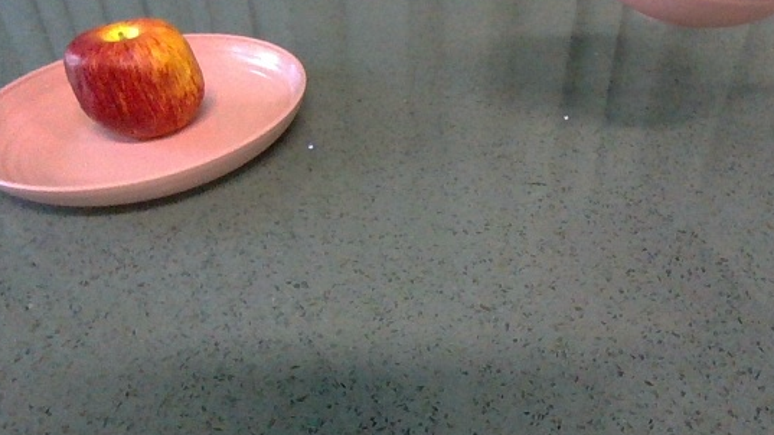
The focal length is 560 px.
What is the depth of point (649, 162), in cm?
33.7
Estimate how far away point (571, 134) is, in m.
0.36
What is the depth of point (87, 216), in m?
0.30
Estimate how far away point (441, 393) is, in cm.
21.1
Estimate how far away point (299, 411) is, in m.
0.21
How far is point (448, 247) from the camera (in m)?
0.28
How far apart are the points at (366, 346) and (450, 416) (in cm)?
4.5
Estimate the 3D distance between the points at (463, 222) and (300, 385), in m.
0.12
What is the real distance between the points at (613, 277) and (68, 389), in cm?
23.0
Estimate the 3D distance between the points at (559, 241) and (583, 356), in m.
0.07
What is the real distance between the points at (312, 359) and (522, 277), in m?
0.10
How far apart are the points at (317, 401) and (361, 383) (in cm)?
1.7
